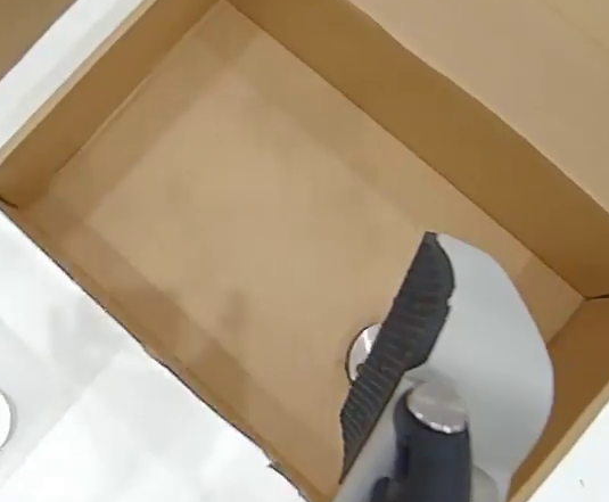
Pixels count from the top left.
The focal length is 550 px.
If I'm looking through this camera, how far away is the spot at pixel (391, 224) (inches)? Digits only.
14.8

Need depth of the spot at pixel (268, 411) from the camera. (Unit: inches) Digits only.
13.5

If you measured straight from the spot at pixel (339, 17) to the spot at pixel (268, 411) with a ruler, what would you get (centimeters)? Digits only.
24.0

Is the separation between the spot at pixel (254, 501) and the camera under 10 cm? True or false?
False.

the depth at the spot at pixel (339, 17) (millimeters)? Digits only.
332

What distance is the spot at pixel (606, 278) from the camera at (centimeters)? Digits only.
36.7

